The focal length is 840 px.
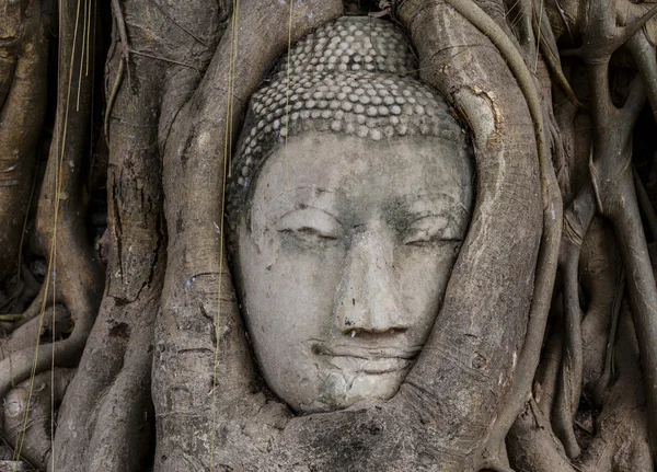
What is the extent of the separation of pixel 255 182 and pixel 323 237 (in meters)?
0.26

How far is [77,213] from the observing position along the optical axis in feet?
9.02

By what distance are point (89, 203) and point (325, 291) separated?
3.82 ft

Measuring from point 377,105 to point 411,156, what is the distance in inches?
5.8

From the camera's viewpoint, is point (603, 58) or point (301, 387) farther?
point (603, 58)

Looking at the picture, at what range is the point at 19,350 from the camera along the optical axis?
8.55 ft

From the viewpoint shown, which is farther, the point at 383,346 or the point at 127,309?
the point at 127,309

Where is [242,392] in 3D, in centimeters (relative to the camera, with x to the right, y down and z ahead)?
(-21, 38, 204)

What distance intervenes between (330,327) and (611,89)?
124cm

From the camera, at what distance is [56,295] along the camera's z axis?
8.91ft

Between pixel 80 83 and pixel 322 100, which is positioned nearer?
pixel 322 100

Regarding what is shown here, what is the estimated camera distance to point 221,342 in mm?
2074

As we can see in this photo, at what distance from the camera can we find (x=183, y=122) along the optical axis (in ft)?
7.42

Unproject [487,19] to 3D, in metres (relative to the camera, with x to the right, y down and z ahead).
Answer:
(0.40, -0.55, 2.11)

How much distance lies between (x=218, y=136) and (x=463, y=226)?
668 millimetres

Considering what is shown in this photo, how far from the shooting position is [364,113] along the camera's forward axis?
6.66 ft

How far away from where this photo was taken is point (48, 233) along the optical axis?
276cm

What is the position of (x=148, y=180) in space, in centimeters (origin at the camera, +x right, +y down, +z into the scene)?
(-53, -16, 245)

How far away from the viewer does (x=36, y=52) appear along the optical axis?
8.71 ft

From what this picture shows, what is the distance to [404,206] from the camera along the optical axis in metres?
2.00

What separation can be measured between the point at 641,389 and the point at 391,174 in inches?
38.5
